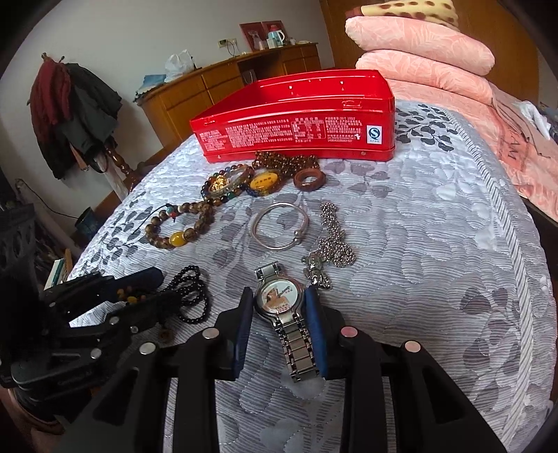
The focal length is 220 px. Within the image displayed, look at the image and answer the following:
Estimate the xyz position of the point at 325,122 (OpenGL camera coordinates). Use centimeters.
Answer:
(4.6, 11.2, -18.4)

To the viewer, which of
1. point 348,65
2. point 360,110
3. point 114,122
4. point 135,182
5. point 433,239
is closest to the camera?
point 433,239

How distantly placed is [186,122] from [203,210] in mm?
1556

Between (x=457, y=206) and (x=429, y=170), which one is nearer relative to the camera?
(x=457, y=206)

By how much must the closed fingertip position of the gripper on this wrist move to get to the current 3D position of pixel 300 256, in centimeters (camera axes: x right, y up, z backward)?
(1.4, 2.3, -1.8)

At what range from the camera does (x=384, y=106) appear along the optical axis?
14.9cm

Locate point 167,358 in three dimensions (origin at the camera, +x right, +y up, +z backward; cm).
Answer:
(-4.3, -4.7, -6.5)

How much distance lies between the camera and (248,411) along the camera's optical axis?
0.086 meters

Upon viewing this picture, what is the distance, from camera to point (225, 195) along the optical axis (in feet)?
0.681

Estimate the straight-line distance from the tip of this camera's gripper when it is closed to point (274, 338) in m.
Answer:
0.027

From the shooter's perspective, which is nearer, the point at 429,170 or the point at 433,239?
the point at 433,239

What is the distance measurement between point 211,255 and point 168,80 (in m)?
1.820

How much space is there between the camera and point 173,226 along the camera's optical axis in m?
0.207

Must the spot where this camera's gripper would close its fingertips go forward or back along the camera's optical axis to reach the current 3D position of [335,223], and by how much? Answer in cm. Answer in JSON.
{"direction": "forward", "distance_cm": 2.7}

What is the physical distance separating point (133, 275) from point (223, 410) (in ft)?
0.401

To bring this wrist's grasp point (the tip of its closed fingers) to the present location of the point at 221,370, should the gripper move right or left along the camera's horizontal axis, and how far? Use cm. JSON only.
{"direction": "left", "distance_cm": 2.1}

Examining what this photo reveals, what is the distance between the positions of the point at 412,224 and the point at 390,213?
20 millimetres

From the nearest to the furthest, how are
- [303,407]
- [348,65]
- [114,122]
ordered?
[303,407] → [114,122] → [348,65]

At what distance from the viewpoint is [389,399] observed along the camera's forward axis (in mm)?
73

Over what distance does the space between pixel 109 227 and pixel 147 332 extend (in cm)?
22.2

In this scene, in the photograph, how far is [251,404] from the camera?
88mm

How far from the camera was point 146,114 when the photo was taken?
136.9 centimetres

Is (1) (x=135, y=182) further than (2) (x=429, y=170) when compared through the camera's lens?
Yes

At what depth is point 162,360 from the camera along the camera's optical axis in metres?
0.063

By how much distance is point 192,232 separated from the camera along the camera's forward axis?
0.591 ft

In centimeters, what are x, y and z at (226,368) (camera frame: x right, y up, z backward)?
(-1.8, -4.6, -6.4)

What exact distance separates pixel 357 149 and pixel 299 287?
15.4cm
